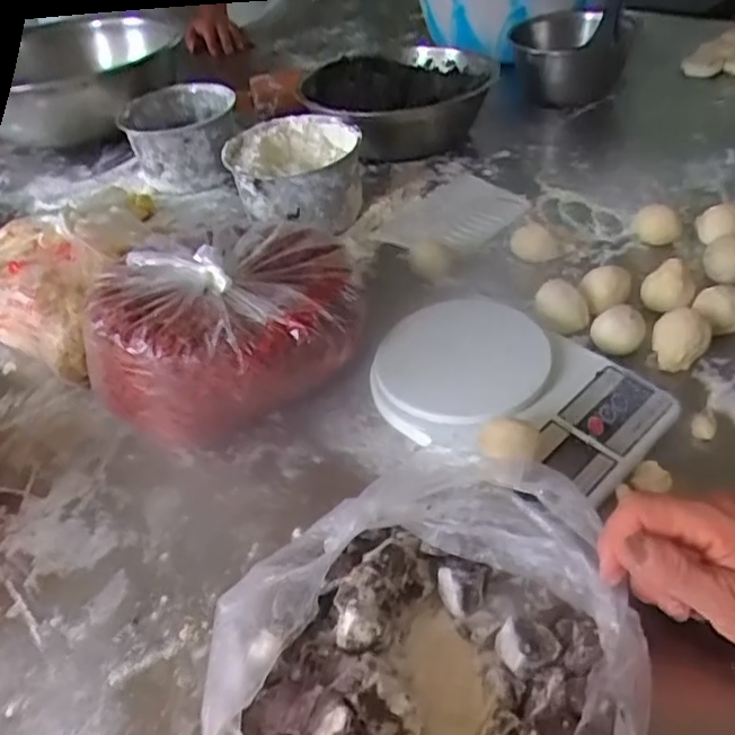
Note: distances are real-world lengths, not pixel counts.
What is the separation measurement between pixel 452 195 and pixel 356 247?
14.5cm

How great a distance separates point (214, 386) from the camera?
0.487m

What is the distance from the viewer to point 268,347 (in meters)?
0.489

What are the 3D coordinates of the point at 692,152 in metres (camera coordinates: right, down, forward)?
(0.368, -0.243, 0.750)

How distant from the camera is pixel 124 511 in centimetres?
49.5

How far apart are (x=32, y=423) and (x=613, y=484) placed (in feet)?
1.590

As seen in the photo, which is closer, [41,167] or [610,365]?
[610,365]

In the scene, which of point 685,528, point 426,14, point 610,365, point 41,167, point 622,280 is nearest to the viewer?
point 685,528

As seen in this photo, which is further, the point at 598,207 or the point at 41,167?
the point at 41,167

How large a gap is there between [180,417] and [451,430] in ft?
0.669

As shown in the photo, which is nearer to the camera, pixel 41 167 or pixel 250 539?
pixel 250 539

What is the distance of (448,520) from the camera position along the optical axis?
1.306 feet

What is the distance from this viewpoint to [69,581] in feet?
1.501

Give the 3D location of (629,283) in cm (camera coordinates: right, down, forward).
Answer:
(23.0, -7.4, 58.0)

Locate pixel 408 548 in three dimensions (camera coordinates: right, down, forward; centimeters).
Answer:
(2.6, 11.2, 41.1)

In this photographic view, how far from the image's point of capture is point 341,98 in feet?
3.501

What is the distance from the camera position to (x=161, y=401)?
496 millimetres

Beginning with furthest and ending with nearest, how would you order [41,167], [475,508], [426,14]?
[426,14]
[41,167]
[475,508]

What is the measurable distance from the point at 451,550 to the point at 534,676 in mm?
81

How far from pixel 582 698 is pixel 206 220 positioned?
682 millimetres

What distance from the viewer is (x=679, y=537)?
0.343m

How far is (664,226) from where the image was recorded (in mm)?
636

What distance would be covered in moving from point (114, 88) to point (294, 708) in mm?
944
